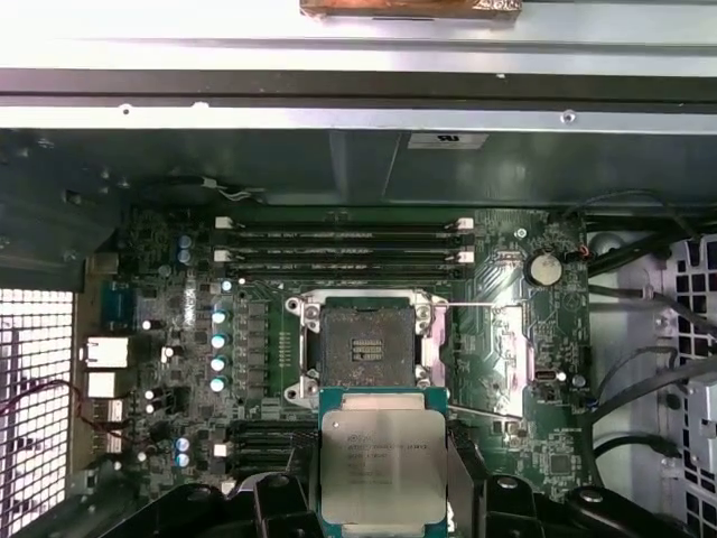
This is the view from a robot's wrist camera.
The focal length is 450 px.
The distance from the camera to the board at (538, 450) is 0.28 m.
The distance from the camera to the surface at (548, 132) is 0.14 m.
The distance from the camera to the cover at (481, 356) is 0.28 m.
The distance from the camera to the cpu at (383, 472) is 0.15 m.
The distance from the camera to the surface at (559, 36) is 0.31 m.
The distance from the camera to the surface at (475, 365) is 0.28 m.
